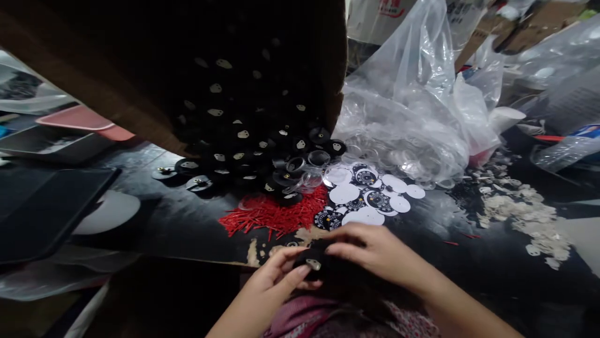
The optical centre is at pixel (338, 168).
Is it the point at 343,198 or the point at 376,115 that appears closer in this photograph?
the point at 343,198

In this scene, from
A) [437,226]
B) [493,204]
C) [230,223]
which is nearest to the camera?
[230,223]

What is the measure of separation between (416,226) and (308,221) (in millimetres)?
208

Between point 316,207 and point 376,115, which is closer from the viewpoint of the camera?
point 316,207

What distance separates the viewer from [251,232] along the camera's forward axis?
10.25 inches

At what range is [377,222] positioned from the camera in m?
0.292

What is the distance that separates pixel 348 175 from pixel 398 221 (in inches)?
6.28

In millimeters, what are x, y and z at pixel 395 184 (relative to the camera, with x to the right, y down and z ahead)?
(134, 51, 354)

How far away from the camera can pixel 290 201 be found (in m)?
0.279

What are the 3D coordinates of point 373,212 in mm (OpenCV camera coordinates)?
(71, 119, 302)

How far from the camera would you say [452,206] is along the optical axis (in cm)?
33.5

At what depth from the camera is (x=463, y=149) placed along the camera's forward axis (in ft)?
1.027

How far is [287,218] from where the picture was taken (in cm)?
27.2

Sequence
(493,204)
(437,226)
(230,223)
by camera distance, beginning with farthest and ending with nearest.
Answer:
(493,204) → (437,226) → (230,223)

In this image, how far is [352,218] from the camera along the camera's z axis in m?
0.289

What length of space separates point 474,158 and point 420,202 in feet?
0.669

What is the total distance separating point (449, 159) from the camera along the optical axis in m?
0.307

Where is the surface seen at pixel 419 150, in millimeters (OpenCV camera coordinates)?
(203, -59, 376)

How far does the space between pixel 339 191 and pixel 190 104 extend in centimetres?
37.9

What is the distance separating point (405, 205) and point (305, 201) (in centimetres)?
21.0

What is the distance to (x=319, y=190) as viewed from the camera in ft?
1.033

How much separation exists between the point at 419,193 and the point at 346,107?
1.040 feet
